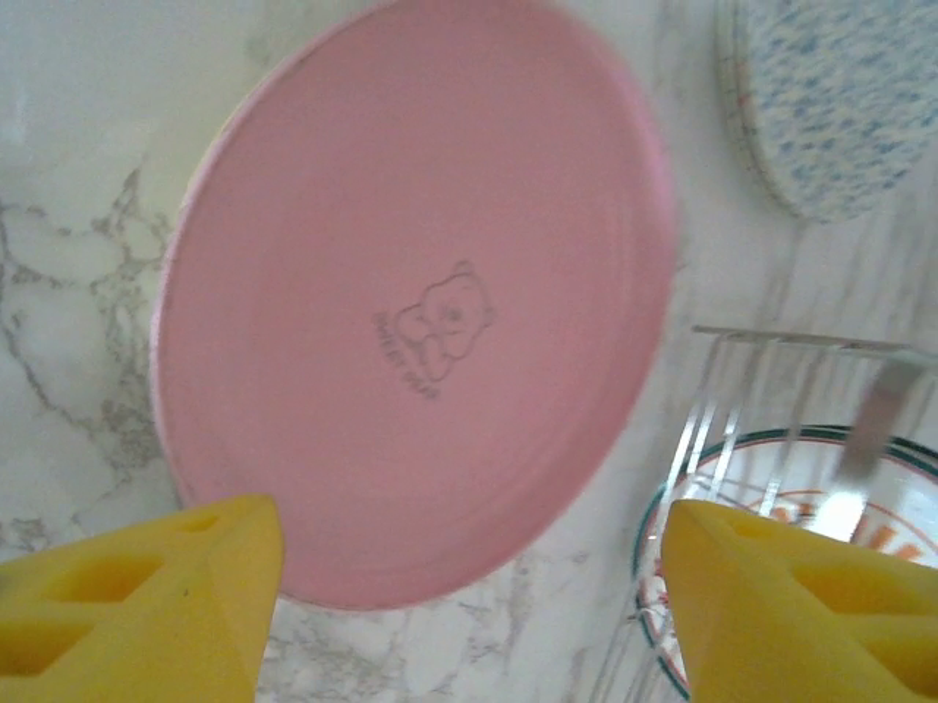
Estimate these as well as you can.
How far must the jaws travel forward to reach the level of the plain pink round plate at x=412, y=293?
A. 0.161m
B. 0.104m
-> B
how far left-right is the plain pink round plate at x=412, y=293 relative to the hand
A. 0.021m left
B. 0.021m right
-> A
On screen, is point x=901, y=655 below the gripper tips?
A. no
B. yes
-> B
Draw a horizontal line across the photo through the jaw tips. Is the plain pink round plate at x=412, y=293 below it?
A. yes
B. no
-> B
